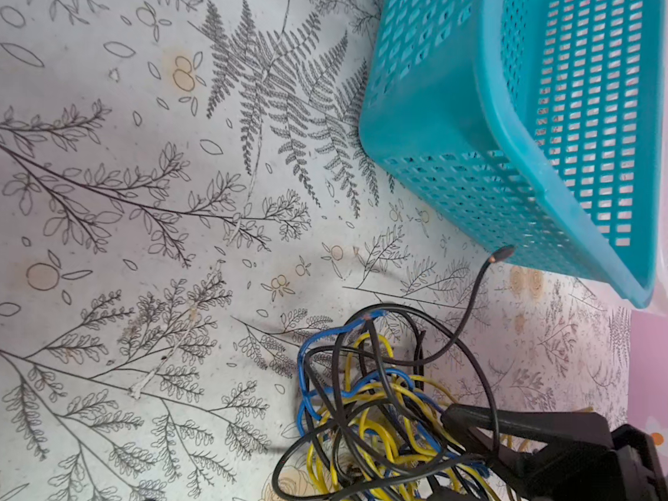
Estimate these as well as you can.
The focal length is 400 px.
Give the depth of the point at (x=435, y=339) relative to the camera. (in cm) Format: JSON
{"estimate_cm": 27.8}

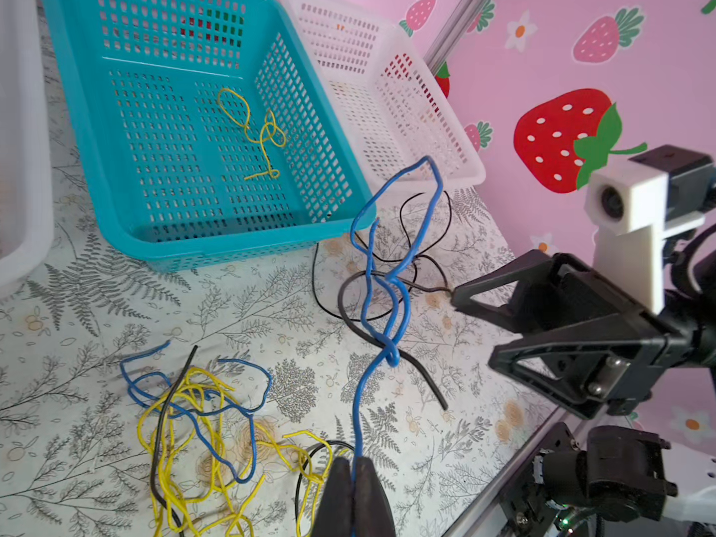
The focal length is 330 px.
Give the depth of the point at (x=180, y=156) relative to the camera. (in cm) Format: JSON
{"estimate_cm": 41.0}

